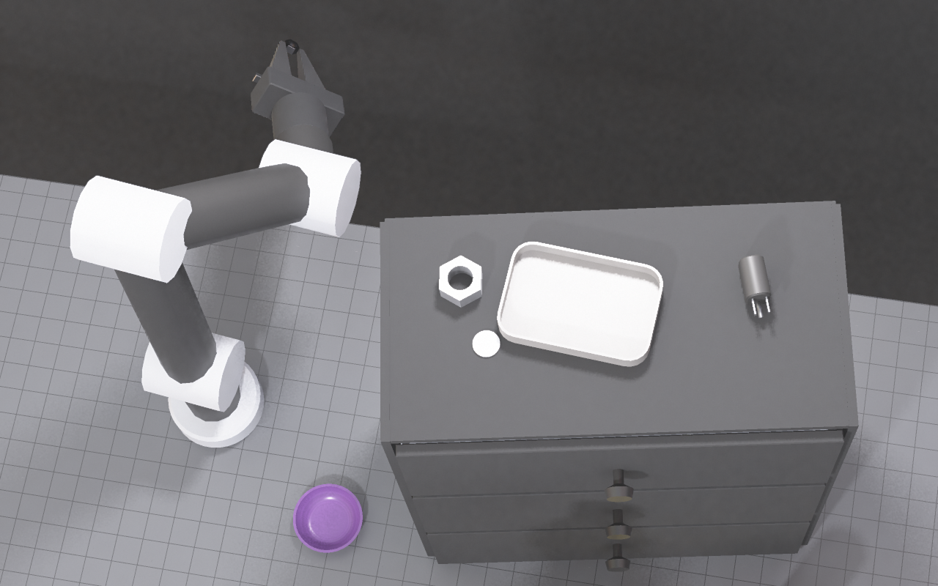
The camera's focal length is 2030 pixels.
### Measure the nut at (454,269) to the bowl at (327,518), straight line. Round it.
I get 56 cm.

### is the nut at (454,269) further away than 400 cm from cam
No

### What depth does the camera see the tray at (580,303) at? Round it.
Estimated at 188 cm.

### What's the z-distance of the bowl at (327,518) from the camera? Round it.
Its depth is about 235 cm.

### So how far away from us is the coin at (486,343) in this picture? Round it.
Around 187 cm.

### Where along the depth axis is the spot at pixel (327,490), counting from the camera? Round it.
It's about 235 cm away.

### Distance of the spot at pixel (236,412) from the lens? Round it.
About 237 cm.

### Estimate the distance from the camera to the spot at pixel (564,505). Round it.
It's roughly 205 cm from the lens.

